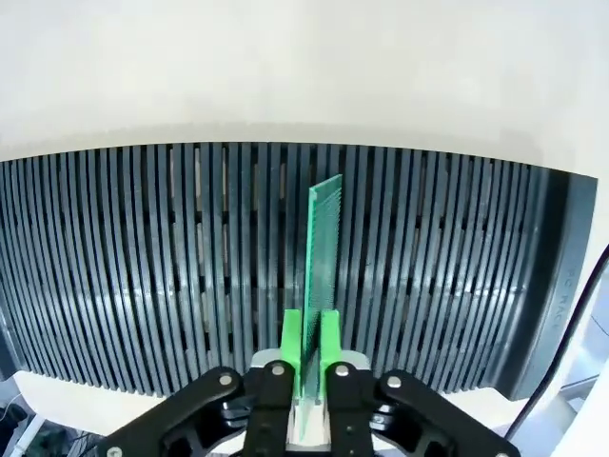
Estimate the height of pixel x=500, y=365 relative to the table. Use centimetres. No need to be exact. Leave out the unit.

2

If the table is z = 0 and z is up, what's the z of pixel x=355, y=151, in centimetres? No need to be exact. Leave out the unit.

2

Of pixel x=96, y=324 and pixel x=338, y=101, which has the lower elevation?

pixel x=338, y=101

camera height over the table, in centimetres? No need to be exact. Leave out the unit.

21

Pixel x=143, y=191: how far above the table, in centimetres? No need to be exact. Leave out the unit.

2

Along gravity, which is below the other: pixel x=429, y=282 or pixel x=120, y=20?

pixel x=120, y=20

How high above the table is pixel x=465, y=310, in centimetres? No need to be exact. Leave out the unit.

2

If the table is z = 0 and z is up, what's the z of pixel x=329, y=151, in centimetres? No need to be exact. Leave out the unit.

2

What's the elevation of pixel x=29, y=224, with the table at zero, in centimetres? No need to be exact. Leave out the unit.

2

